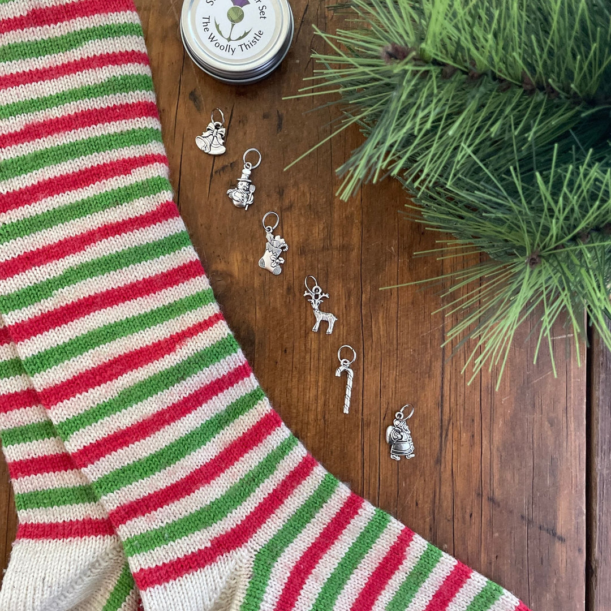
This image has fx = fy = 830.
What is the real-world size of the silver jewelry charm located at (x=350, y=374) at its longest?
0.03m
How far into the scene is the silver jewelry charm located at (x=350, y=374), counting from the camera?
0.37m
